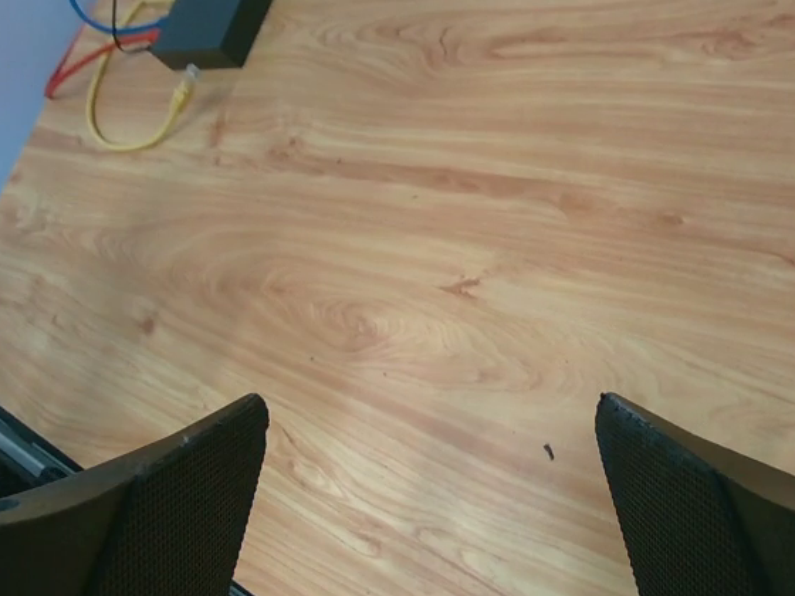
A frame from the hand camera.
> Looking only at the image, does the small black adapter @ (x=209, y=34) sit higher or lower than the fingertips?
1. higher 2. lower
1
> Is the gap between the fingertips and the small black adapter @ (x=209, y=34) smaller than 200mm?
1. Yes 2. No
2
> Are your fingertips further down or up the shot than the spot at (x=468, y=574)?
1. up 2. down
1
